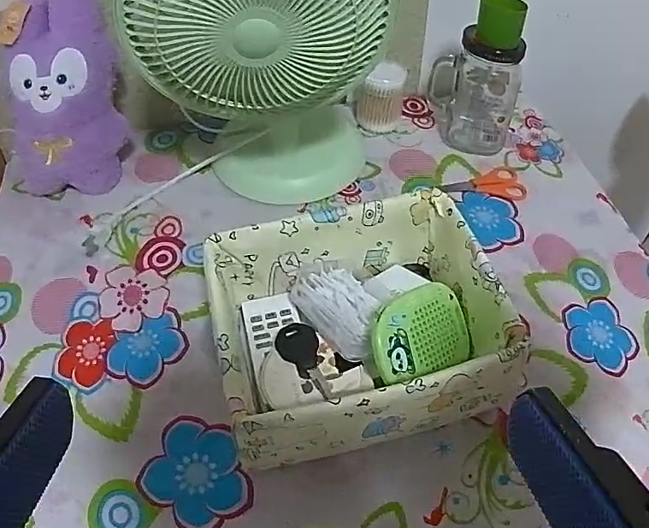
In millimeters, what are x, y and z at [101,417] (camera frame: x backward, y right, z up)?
(-382, -177, -125)

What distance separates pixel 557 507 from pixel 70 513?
36.5 centimetres

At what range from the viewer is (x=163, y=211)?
531mm

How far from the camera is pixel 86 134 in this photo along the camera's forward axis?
49.5 centimetres

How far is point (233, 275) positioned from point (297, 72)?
6.54 inches

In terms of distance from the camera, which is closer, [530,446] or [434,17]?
[530,446]

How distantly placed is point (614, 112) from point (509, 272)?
55.1 cm

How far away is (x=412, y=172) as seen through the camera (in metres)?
0.579

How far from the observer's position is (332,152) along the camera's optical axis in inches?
22.26

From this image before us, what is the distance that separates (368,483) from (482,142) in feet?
1.324

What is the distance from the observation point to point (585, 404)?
40.1 centimetres

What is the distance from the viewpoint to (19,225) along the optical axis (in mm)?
512

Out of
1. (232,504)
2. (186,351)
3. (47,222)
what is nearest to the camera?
(232,504)

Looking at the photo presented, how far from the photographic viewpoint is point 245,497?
1.153ft

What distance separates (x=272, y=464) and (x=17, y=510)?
0.291 meters

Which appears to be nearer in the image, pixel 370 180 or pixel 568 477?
pixel 568 477

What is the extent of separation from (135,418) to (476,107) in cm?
46.5

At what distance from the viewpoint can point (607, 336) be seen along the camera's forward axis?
443 millimetres

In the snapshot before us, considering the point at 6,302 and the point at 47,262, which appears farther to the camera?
the point at 47,262

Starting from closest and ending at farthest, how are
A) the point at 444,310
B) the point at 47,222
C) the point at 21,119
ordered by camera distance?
the point at 444,310, the point at 21,119, the point at 47,222

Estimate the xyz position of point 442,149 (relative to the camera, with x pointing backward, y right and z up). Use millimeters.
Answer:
(-608, 142, 135)

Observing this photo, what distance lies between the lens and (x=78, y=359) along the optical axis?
41.7 cm

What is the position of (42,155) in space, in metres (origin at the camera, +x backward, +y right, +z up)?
(-0.492, -0.299, 0.113)
